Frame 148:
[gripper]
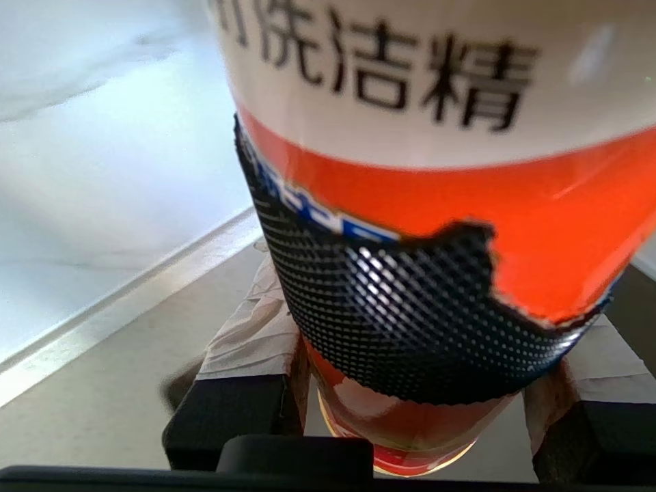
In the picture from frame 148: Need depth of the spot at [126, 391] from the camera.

49.3 cm.

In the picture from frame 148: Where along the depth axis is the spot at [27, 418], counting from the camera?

49.5 cm.

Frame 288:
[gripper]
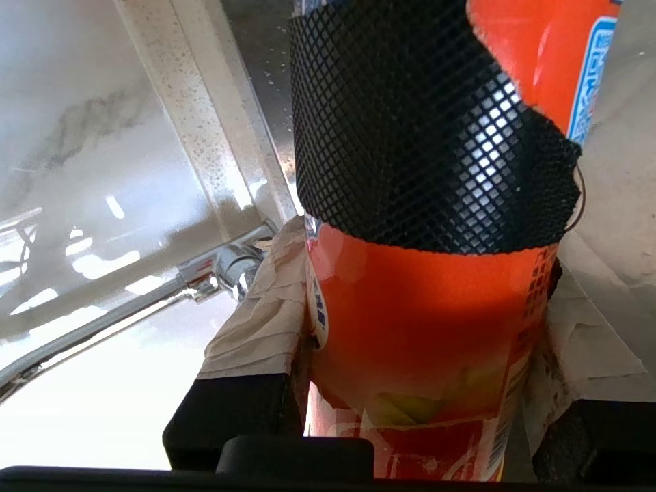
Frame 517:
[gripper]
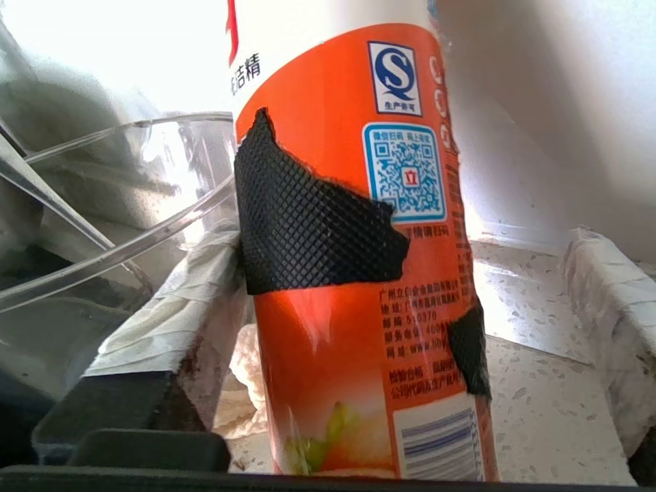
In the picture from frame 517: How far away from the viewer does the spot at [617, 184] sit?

13.9 cm.

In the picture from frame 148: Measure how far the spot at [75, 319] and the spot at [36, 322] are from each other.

3.4 cm.

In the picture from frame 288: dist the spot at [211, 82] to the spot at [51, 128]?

14.3 cm.

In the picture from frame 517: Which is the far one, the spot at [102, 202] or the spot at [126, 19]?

The spot at [102, 202].

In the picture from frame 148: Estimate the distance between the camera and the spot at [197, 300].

54.7 cm.

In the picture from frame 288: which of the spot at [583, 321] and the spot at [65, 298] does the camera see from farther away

The spot at [65, 298].

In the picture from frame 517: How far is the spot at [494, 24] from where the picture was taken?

13.9 cm.

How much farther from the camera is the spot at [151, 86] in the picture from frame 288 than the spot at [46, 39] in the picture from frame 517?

9.1 cm.

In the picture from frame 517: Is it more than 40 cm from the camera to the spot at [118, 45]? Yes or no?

No.

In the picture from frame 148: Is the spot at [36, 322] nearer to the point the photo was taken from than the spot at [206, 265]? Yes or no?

Yes.

